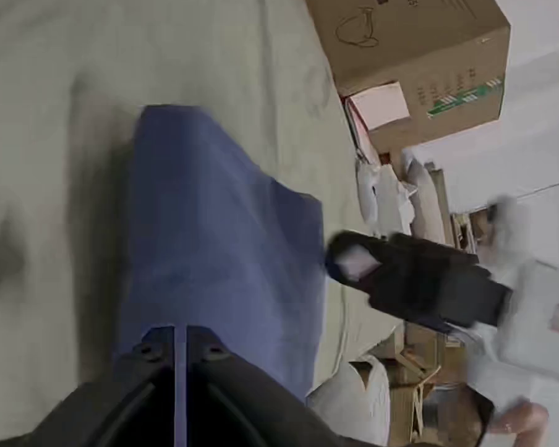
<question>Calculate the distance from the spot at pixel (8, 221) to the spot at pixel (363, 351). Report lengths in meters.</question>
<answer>Around 0.58 meters.</answer>
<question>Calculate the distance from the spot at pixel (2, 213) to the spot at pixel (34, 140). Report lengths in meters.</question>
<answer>Around 0.04 meters.</answer>
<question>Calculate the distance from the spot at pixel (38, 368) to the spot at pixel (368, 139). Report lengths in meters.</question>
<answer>Around 1.09 meters.</answer>
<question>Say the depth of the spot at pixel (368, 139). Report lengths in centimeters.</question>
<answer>Around 109 centimeters.</answer>
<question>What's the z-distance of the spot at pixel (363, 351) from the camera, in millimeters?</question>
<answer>Around 588 millimeters.</answer>
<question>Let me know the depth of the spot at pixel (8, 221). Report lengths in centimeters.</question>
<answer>Around 12 centimeters.</answer>
